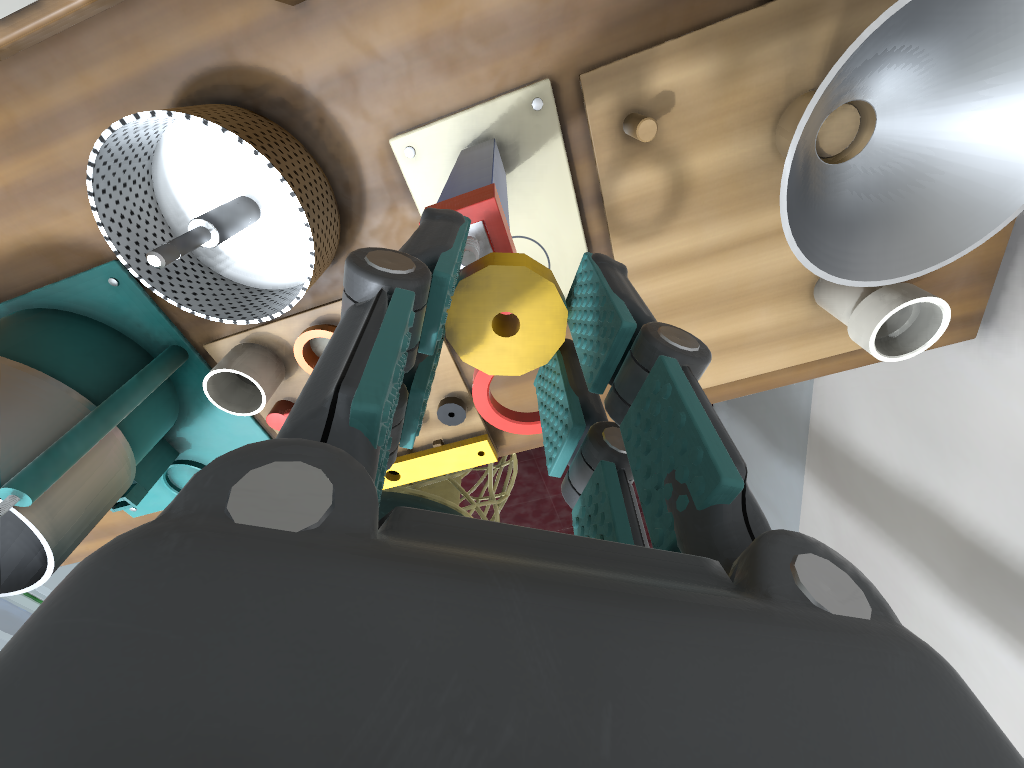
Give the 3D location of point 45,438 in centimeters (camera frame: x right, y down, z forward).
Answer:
(-33.2, 3.9, 31.4)

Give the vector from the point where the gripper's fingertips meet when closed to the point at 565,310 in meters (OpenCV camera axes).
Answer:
(0.018, -0.008, 0.002)

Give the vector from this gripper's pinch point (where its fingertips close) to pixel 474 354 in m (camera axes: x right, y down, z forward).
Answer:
(-0.010, 0.005, 0.011)

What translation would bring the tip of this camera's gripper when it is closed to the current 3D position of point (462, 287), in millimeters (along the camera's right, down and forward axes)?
(-13, -14, -2)

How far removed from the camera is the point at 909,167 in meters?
0.27

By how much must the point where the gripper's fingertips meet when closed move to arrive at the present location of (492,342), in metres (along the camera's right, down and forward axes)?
(-0.004, 0.001, 0.009)

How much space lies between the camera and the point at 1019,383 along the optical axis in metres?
0.42

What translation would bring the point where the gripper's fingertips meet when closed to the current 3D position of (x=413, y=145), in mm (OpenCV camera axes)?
(-69, -158, 189)

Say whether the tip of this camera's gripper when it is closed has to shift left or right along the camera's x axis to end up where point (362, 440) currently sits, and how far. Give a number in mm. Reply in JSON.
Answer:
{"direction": "left", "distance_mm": 16}

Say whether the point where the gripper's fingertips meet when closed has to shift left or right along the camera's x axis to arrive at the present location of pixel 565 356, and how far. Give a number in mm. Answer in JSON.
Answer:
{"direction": "right", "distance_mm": 18}

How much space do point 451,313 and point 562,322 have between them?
33 mm

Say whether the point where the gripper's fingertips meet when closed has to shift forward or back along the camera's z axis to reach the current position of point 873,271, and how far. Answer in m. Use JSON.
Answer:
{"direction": "forward", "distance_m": 0.141}

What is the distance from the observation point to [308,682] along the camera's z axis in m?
0.03

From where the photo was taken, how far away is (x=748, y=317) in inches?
16.11

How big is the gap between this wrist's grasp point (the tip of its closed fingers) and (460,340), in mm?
16

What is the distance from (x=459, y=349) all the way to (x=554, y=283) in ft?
0.12

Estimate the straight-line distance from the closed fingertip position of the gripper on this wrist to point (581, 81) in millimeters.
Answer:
263

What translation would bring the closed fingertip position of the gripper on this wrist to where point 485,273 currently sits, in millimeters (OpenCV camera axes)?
(-6, -17, -4)

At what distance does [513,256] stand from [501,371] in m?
0.04

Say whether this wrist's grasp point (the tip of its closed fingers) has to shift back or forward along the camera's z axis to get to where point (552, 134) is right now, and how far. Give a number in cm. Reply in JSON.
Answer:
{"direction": "forward", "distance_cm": 18.7}
